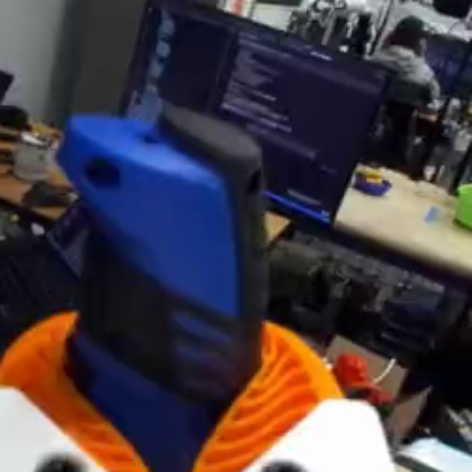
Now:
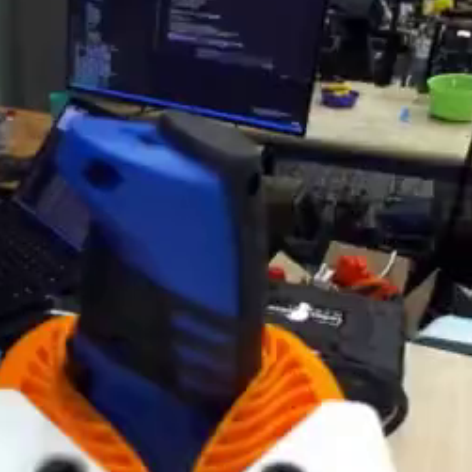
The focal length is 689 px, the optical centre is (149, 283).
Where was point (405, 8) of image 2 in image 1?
[453, 102]
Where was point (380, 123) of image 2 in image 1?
[406, 218]
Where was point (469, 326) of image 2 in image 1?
[448, 455]
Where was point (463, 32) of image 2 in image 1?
out of view
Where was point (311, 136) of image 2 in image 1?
[338, 221]
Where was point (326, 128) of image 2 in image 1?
[353, 213]
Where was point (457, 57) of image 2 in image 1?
out of view
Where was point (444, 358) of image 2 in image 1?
out of view
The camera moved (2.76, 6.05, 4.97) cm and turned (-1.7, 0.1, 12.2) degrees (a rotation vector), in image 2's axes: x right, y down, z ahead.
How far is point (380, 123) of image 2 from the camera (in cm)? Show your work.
In image 1: (406, 218)
Lens distortion: small
Corrected for the turn = (406, 218) rotated by (1.7, -0.1, -12.2) degrees = (384, 145)
Shift in y = 145 - 123 = 22 px
Pixels from centre = 145 - 283 = -138 px
Depth = (focal length * move down - pixels from centre * move ahead) / shift = (689 * 6.05 - (-138) * 4.97) / 22 = (4168.45 - (-685.86)) / 22 = 4854.31 / 22 = 220.7 cm
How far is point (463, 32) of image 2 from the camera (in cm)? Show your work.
In image 1: out of view, so can't triangulate
Depth by eye ~ 263.2 cm
